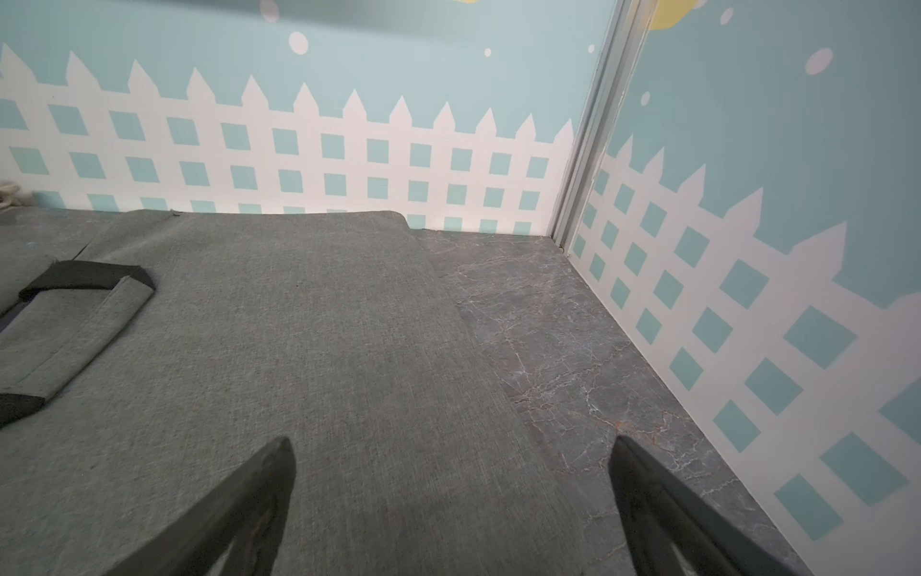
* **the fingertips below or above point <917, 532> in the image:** above
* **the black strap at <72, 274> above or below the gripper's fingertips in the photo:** above
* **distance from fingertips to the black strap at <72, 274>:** 34 centimeters
